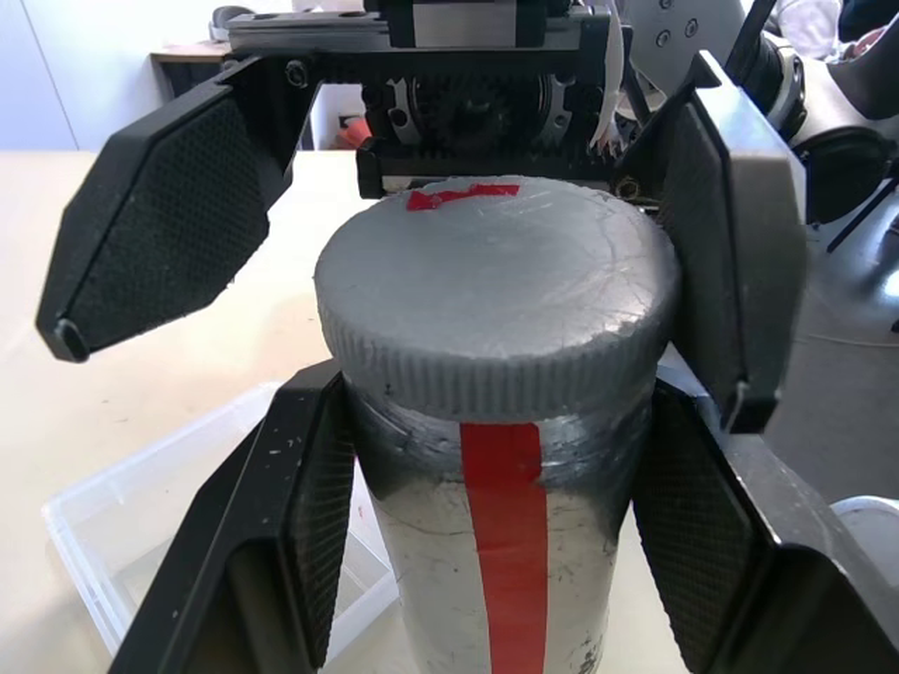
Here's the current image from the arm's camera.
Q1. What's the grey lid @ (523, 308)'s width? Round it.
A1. Approximately 0.04 m.

